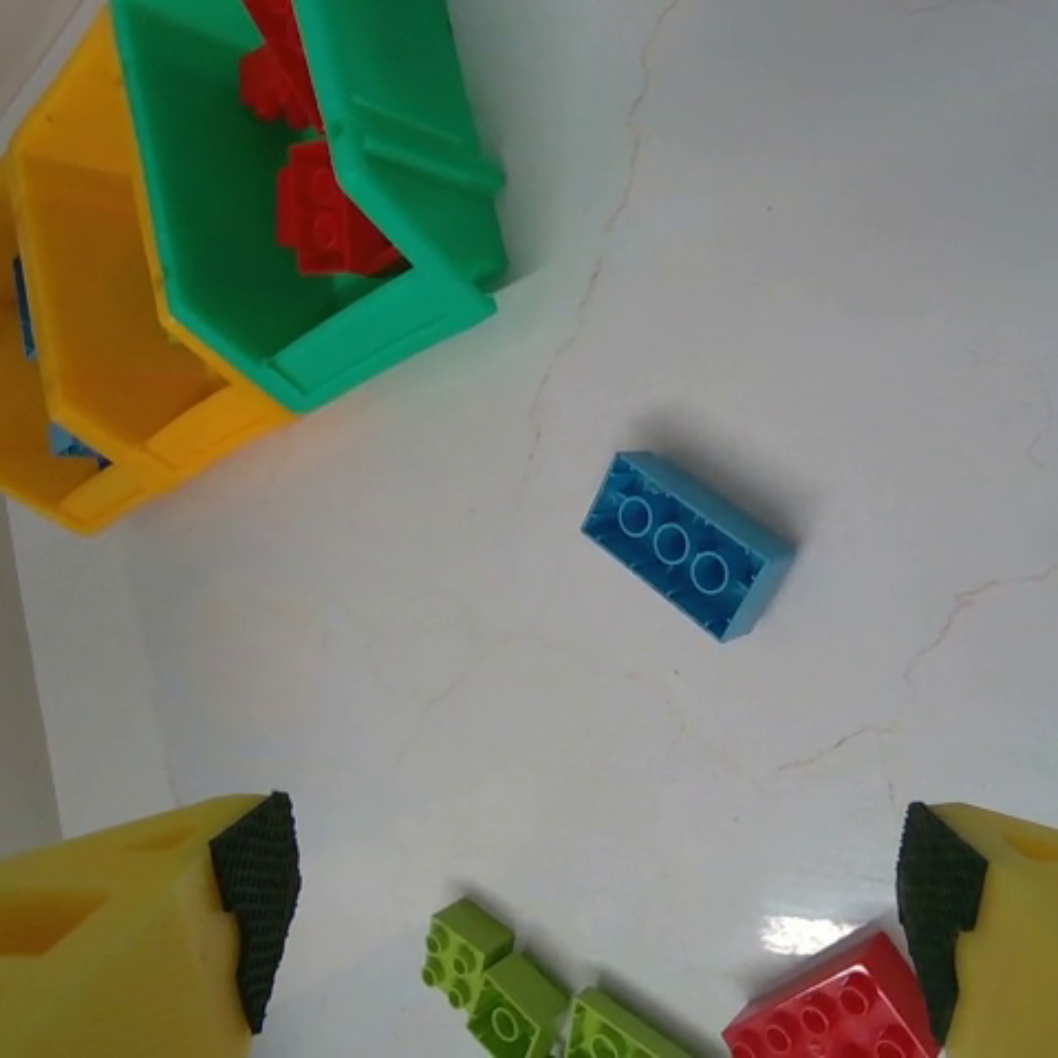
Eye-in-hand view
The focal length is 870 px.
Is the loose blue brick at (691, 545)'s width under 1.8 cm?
No.

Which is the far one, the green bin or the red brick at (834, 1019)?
The green bin.

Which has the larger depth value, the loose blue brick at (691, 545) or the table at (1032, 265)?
The loose blue brick.

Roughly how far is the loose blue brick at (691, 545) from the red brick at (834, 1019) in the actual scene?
14.7 cm.

